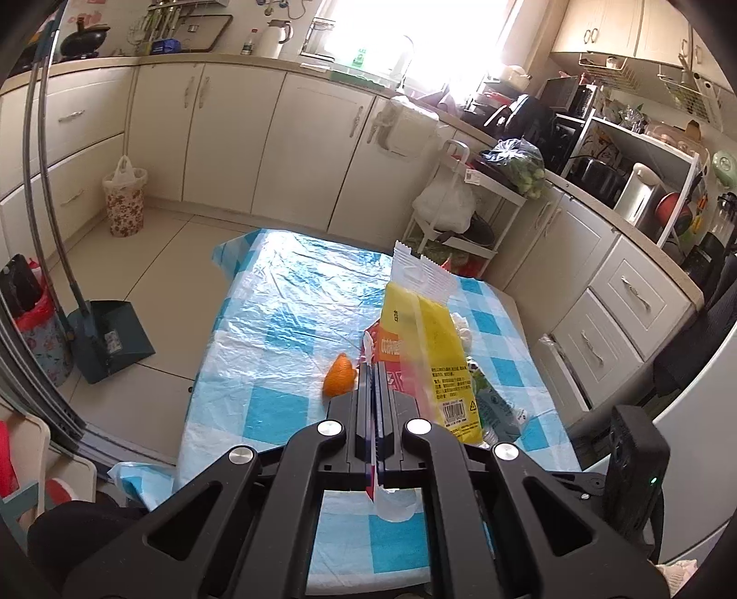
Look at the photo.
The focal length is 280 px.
> Report the depth value at the point at (384, 452). (in centimeters)
7
> please estimate depth for the point at (414, 152)
(in centimeters)
97
> How much more remote from the camera is the point at (235, 404) than the point at (514, 451)? (in centimeters)
16
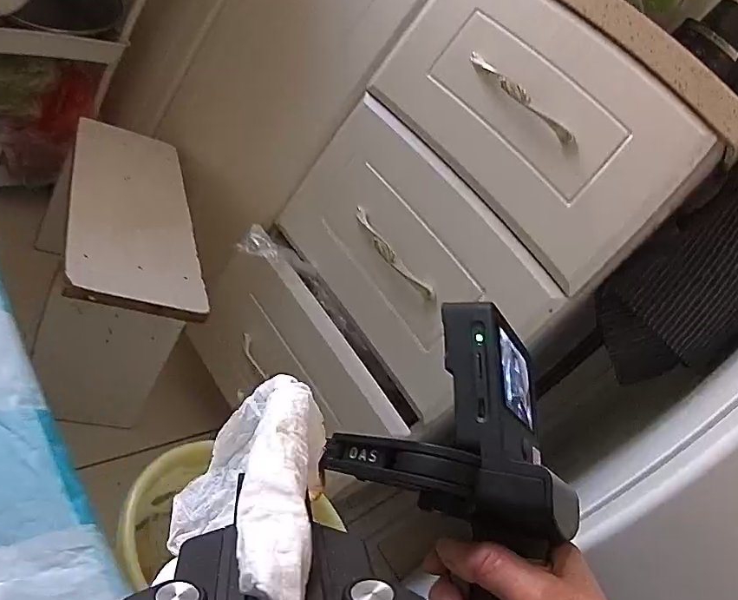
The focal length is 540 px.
> Report the depth value at the point at (58, 39). (in centimeters)
67
> please estimate depth for the point at (269, 133)
(in centimeters)
70
> How much more remote from the camera is the point at (310, 237) than the point at (687, 314)? (in centimeters)
20
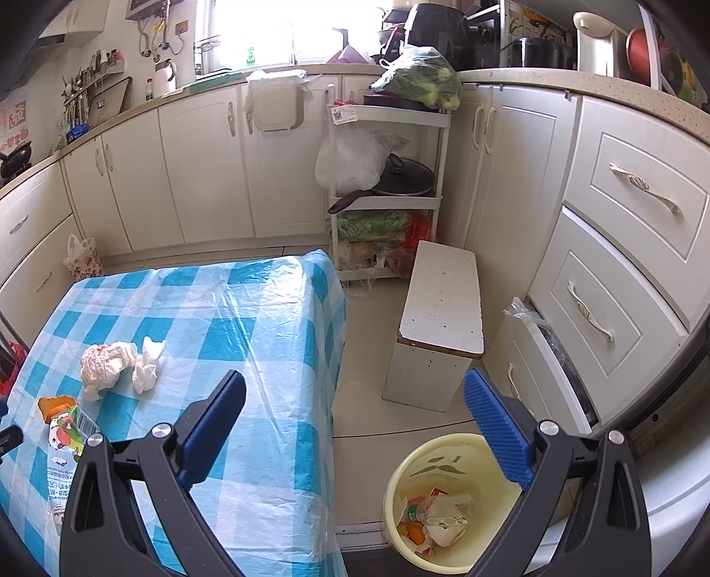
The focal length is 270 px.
> Report the depth value at the point at (317, 222). (in centimeters)
108
> please estimate depth for the point at (491, 82)
(in centimeters)
48
> How much more remote from the camera is the point at (313, 330) than the point at (277, 447)? (in centimeters)
11
